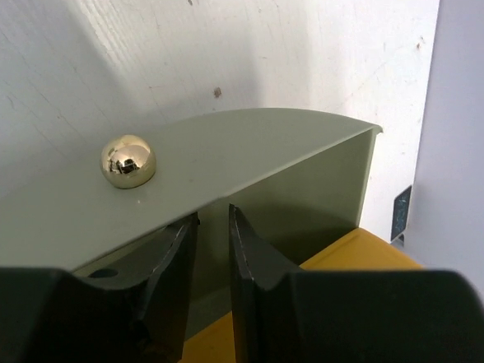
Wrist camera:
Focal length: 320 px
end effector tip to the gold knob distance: 2 inches.
